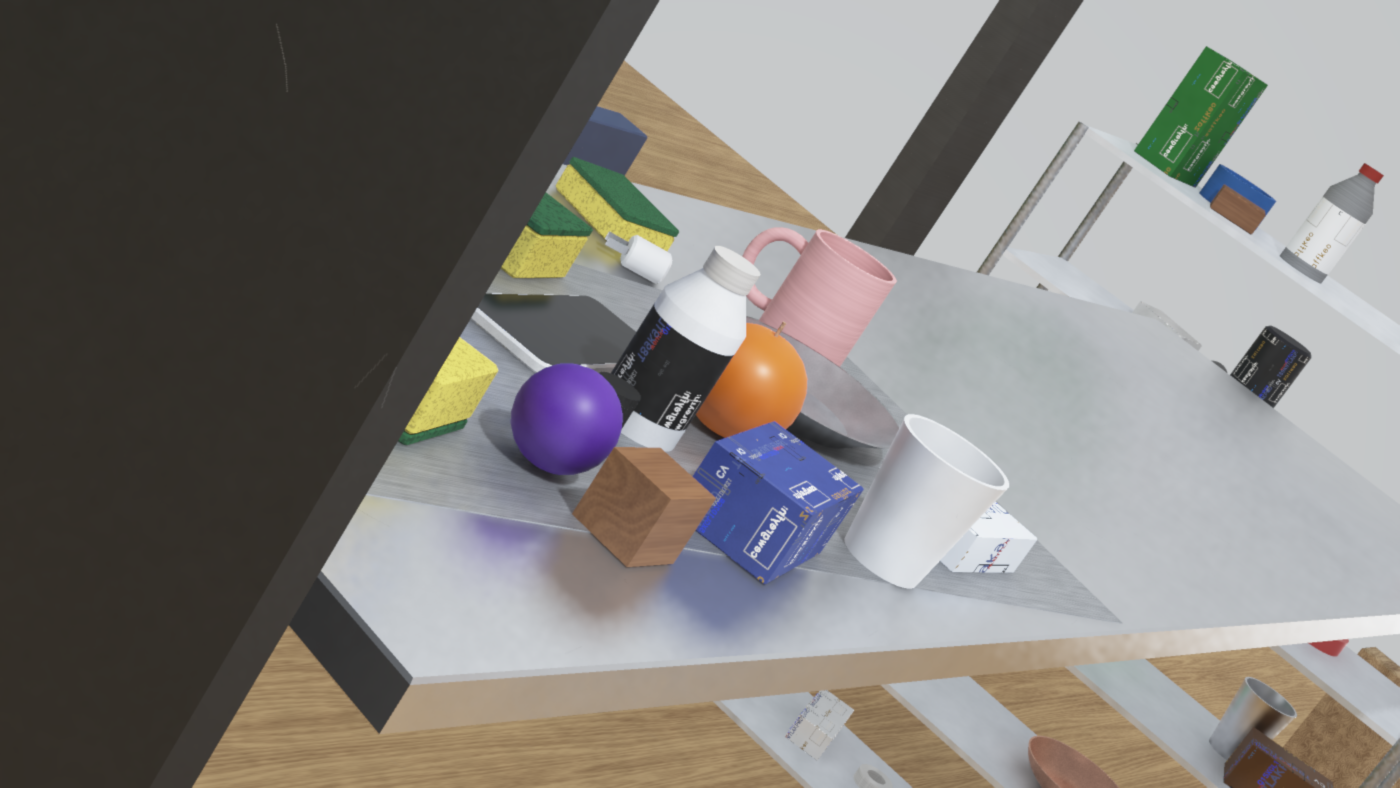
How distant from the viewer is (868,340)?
1645 millimetres

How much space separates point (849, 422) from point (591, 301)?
0.211 meters

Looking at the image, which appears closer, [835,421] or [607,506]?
[607,506]

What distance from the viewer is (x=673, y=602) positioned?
0.977m

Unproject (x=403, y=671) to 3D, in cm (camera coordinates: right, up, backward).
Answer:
(-11.5, -10.8, -78.0)

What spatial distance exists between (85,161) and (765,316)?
775mm

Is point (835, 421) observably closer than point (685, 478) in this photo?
No

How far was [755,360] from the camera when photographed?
1192 mm

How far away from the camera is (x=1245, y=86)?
2748 millimetres

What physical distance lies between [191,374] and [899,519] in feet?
1.818

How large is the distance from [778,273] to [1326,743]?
2231 mm

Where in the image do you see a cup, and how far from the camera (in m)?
(922,501), 1.146 m

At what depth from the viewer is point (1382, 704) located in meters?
2.629

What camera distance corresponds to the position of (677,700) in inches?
37.23

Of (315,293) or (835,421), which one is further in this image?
(835,421)

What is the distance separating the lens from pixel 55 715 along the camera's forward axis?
28.17 inches

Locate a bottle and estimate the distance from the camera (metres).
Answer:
(685, 347), 1.118 metres

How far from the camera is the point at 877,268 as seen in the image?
1.471m

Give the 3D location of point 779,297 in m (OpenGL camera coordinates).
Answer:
(0.057, 0.069, -1.447)
